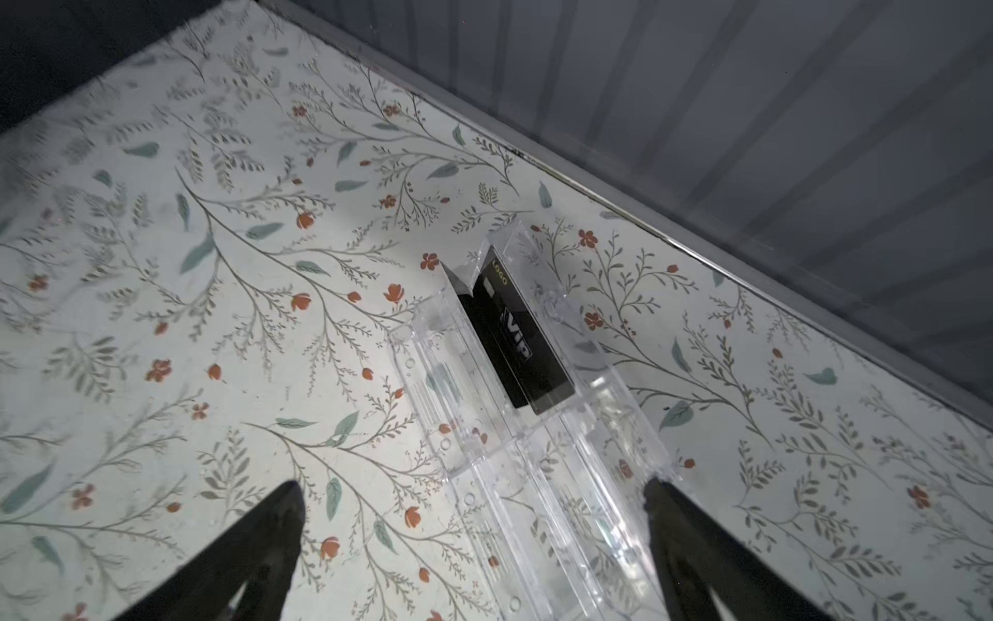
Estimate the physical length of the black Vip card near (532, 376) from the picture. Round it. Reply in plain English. Based on the photo, the length of the black Vip card near (532, 376) is estimated at 0.08 m.
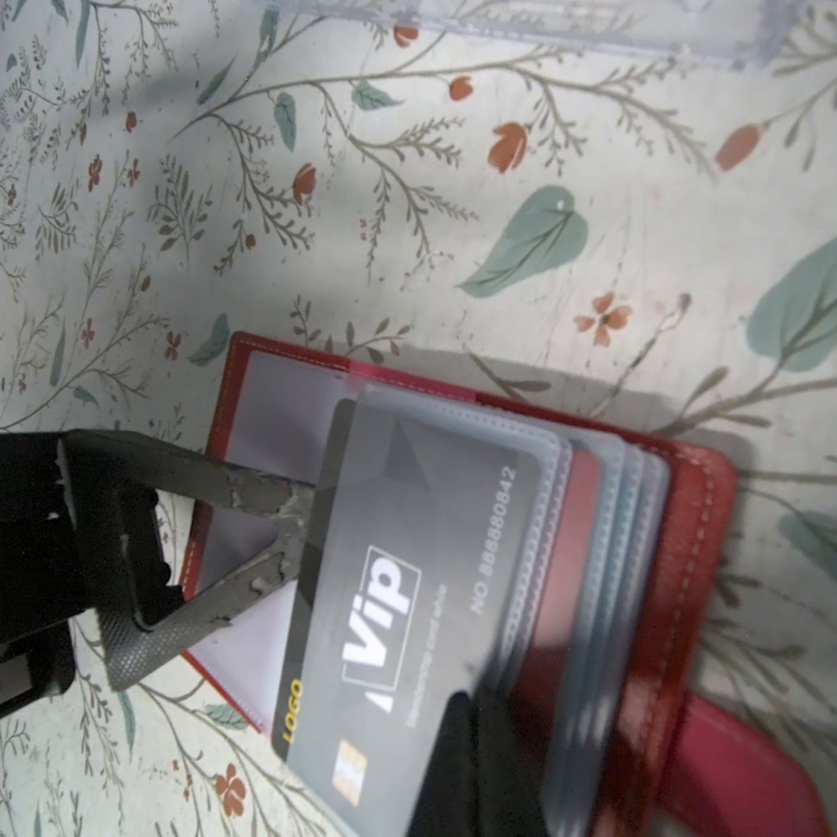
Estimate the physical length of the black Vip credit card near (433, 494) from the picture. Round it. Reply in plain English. Based on the photo, the length of the black Vip credit card near (433, 494) is estimated at 0.08 m.
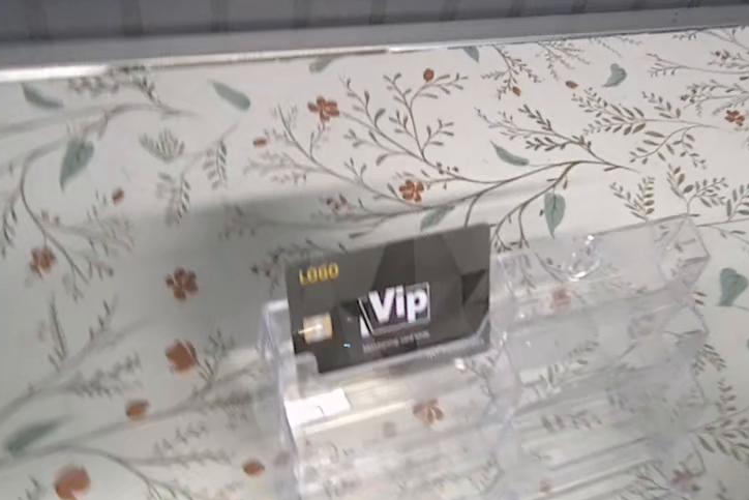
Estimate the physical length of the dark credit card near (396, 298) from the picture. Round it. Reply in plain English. Based on the photo, the length of the dark credit card near (396, 298) is estimated at 0.08 m.
